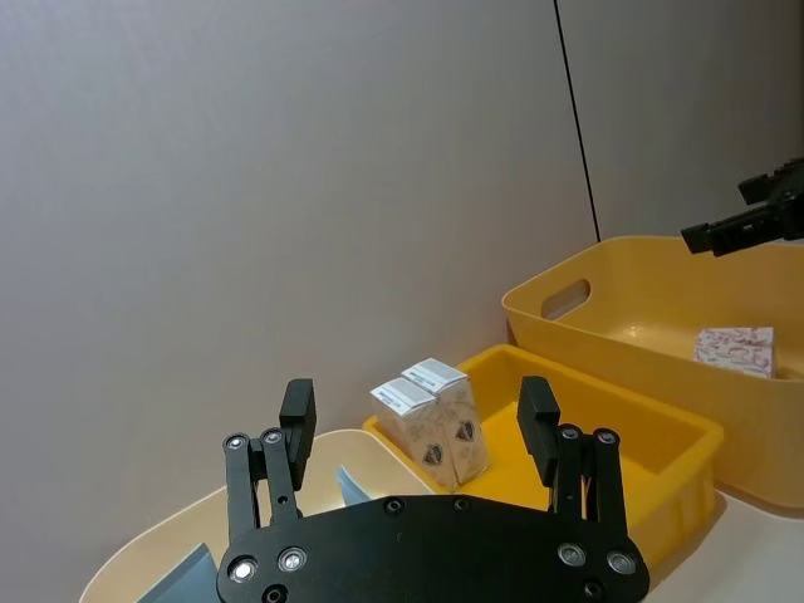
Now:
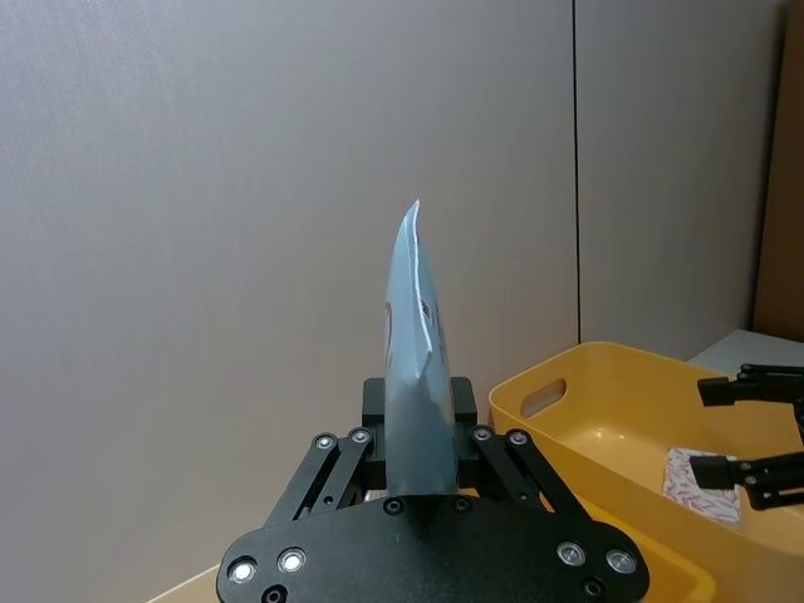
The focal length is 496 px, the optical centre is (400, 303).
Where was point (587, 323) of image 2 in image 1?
[604, 219]
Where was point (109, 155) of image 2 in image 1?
[93, 98]
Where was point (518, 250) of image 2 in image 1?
[512, 149]
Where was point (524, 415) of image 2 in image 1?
[548, 317]
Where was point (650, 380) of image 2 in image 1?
[674, 265]
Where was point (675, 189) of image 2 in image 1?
[689, 65]
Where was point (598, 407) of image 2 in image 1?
[628, 304]
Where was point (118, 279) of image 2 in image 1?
[122, 211]
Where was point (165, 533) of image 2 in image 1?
[205, 438]
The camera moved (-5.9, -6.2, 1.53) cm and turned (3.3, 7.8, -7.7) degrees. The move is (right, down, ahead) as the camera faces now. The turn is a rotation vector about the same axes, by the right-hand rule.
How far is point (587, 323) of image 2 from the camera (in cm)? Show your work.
In image 1: (604, 219)
Lens distortion: small
Without the rotation = (604, 219) rotated by (-3.3, -7.8, 7.7) degrees = (535, 273)
Shift in x = 535 - 587 = -52 px
Pixels from centre = 535 - 400 = 135 px
Depth = (focal length · move right - pixels from centre · move ahead) / shift = (496 · (-5.9) - 135 · 1.53) / (-52) = (-2926.4 - 206.55) / (-52) = -3132.95 / (-52) = 60.2 cm
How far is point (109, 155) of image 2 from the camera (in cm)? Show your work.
In image 1: (93, 98)
Lens distortion: small
Without the rotation = (93, 98) rotated by (-3.3, -7.8, 7.7) degrees = (32, 67)
Shift in y = 67 - 155 = -88 px
Pixels from centre = 67 - 303 = -236 px
Depth = (focal length · move down - pixels from centre · move ahead) / shift = (496 · (-6.2) - (-236) · 1.53) / (-88) = (-3075.2 - (-361.08)) / (-88) = -2714.12 / (-88) = 30.8 cm
